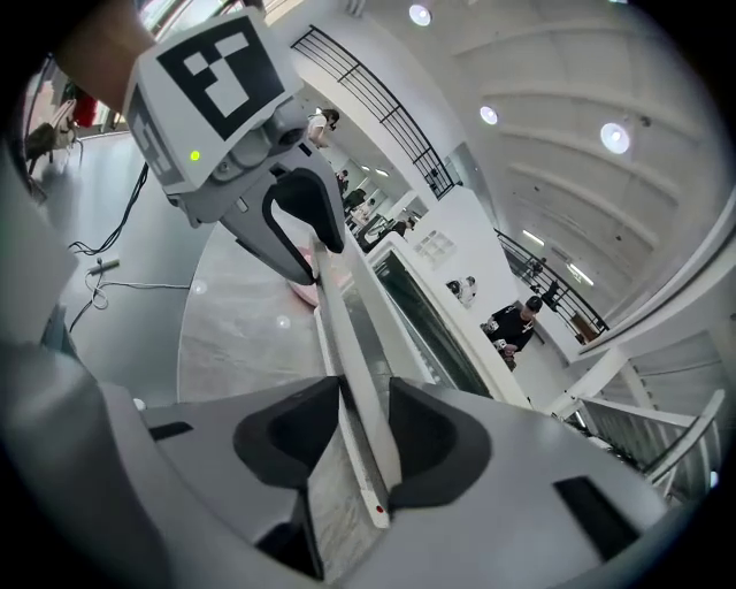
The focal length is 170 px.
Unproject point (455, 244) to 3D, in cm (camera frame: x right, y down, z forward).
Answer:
(225.4, -116.7, 397.6)

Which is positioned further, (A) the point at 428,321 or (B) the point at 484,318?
(B) the point at 484,318

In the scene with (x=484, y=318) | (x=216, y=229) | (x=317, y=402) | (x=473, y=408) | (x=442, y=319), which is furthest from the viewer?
(x=484, y=318)

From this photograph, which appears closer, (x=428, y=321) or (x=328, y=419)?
(x=328, y=419)

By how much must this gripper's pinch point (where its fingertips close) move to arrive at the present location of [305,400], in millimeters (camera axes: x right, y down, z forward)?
(-20, -3, -38)

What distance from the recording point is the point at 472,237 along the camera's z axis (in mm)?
3748

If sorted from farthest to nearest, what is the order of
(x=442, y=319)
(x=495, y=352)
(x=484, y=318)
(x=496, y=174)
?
(x=496, y=174), (x=484, y=318), (x=442, y=319), (x=495, y=352)

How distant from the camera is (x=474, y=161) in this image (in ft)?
13.553

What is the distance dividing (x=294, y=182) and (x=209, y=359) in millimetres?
250

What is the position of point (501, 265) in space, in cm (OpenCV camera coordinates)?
(294.4, -56.1, 317.1)

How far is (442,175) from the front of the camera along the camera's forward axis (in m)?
4.546

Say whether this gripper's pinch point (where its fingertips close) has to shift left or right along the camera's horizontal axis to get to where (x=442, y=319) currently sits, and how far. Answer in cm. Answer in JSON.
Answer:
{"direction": "right", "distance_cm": 10.2}

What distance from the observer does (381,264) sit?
12.52 inches

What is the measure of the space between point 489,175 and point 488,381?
22.797ft

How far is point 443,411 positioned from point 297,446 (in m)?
0.063

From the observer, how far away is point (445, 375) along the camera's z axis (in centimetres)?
19.5

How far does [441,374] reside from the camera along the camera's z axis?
20.1 cm

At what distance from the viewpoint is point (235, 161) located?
7.1 cm

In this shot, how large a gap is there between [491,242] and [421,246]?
71.34 inches

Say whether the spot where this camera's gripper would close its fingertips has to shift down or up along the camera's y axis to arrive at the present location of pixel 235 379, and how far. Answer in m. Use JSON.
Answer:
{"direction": "down", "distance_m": 0.070}

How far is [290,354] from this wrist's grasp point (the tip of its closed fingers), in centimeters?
23.4

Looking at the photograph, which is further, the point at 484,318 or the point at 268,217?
the point at 484,318

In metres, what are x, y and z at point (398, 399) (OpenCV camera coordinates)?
(0.018, 0.059, 0.085)

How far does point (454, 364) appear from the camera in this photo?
19.1 centimetres

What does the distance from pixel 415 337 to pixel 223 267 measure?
0.390m

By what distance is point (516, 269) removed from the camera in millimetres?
4021
